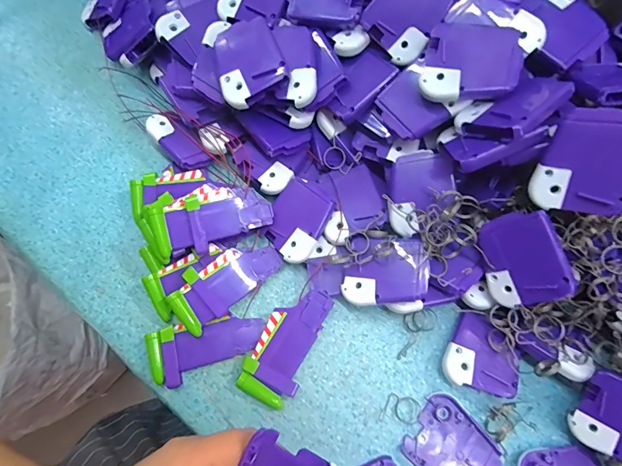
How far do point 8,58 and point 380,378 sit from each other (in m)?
0.47

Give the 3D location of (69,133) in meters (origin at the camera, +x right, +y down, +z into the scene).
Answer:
(-0.229, -0.094, 0.356)

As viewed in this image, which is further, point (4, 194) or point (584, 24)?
point (4, 194)

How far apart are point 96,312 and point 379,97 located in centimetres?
28.1

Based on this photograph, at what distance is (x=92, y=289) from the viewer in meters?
0.31

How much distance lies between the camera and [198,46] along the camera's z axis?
0.979ft

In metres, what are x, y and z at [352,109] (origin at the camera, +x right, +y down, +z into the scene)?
(0.032, -0.096, 0.292)

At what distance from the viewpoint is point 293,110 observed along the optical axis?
0.30m

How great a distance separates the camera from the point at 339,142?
1.038ft

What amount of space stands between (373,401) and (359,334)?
0.05 metres

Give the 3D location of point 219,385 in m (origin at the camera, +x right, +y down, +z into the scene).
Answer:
(-0.069, 0.116, 0.287)

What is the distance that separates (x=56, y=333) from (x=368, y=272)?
0.62m

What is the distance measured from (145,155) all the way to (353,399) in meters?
0.28

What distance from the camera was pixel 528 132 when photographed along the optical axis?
0.24m

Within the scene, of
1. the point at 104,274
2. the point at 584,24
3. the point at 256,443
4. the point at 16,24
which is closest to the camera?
the point at 256,443

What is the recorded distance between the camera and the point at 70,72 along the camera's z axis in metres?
0.38

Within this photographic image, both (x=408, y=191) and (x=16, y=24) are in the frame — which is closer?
(x=408, y=191)

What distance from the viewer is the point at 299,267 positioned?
1.042 ft

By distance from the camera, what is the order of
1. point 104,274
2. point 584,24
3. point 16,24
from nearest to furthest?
point 584,24
point 104,274
point 16,24

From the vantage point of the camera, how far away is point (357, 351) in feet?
0.97

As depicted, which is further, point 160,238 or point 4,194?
point 4,194

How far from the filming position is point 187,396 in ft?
0.93

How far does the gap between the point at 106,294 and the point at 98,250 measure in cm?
3.9
